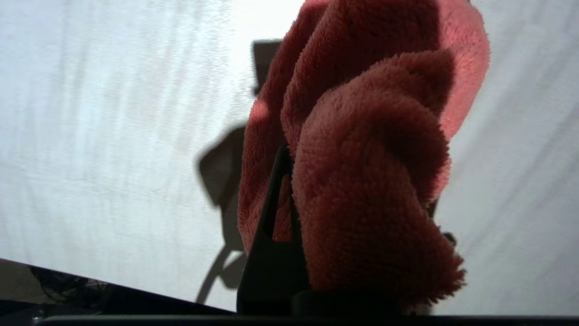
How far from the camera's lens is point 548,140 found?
0.148m

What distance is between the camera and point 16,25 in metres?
0.140

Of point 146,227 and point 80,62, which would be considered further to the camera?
point 146,227

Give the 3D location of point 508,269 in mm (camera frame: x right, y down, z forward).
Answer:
(132, 64, 175)

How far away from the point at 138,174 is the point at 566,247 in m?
0.250

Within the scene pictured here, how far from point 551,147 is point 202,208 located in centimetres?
19.0

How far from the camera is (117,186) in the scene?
0.547 ft

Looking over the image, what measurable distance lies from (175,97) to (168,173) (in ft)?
0.140

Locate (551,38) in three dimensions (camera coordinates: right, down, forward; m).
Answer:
(0.119, -0.057, 0.131)

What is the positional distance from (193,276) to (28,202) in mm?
107

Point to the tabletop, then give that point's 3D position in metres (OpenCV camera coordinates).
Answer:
[113, 135], at (-0.095, -0.015, 0.156)

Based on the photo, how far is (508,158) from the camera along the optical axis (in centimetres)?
15.2

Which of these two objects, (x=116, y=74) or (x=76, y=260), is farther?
(x=76, y=260)

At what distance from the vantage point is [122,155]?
0.525ft

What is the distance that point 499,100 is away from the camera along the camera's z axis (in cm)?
14.2

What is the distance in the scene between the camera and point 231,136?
0.504 ft

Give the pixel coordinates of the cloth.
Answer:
[361, 158]

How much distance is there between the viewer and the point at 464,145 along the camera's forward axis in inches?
5.92
